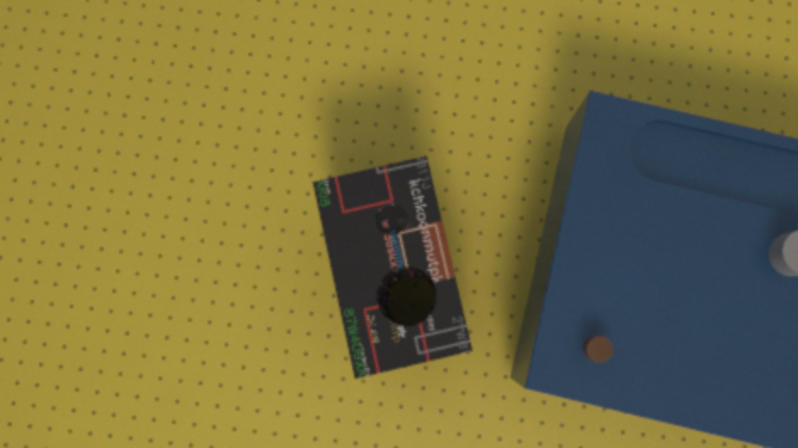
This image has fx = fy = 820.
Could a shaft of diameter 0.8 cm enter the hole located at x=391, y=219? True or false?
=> True.
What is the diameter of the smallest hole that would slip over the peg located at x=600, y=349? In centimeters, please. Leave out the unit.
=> 1.0
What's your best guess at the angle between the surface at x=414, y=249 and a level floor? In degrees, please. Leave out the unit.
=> 0
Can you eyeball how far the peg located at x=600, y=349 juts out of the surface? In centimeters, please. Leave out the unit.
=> 1.1
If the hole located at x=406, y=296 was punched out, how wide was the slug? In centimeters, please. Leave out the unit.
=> 2.4
